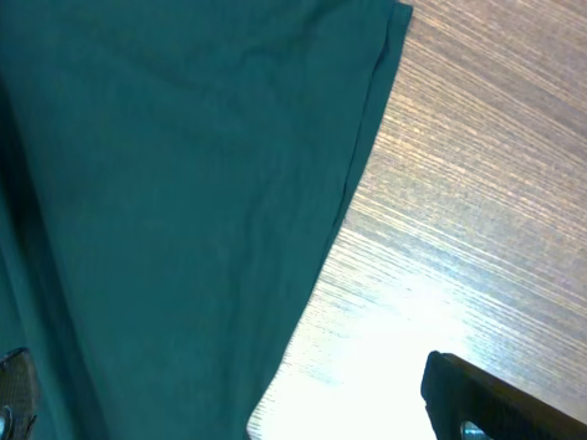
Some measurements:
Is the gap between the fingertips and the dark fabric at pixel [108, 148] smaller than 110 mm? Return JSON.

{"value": false}

